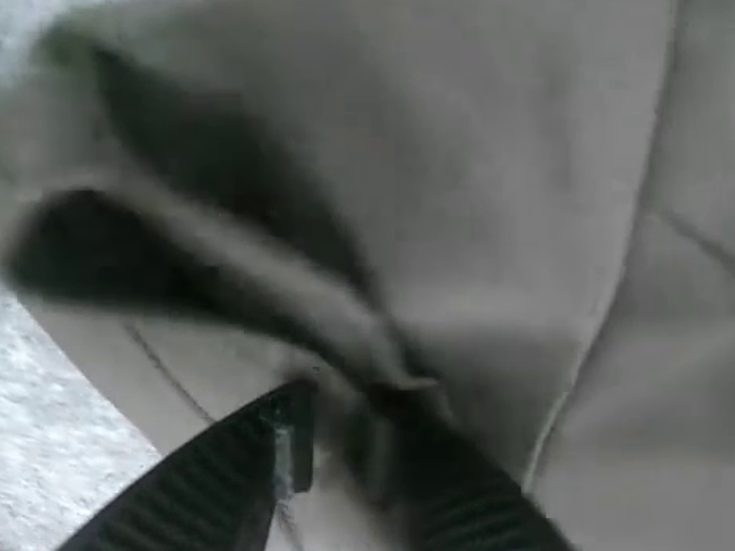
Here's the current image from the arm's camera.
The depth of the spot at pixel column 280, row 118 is 9 cm.
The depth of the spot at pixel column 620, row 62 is 8 cm.
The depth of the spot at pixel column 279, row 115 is 9 cm.
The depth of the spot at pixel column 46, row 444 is 16 cm.
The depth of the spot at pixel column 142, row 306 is 12 cm.
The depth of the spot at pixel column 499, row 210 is 9 cm.
